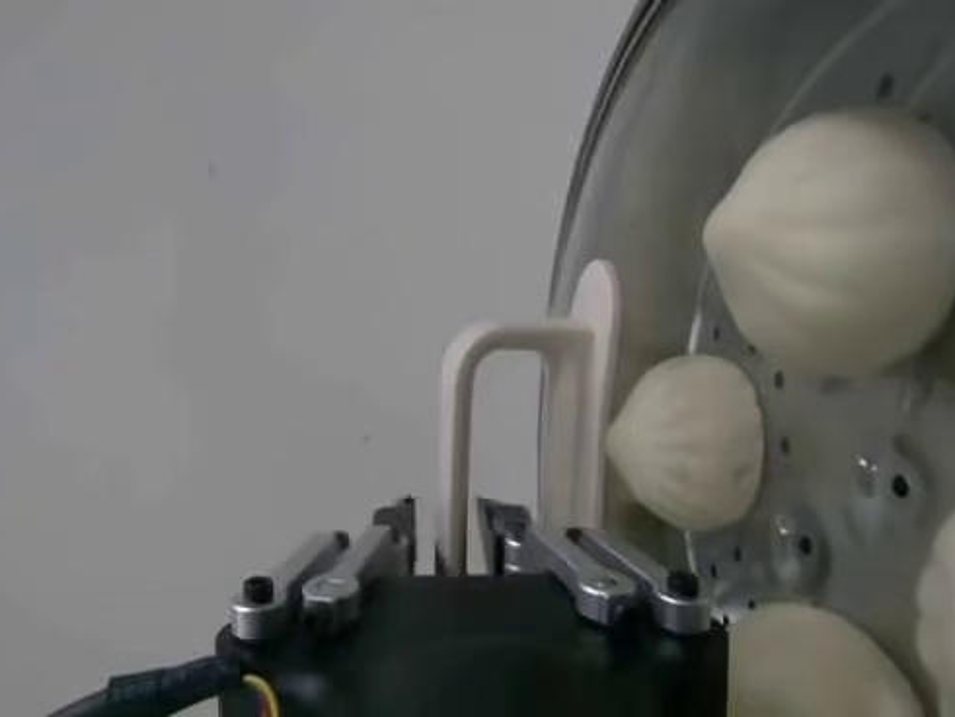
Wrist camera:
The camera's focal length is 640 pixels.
Give me the width of the cream-white baozi, please. I need it in metres. Reply in plain English. -> The estimated width of the cream-white baozi is 0.067 m.
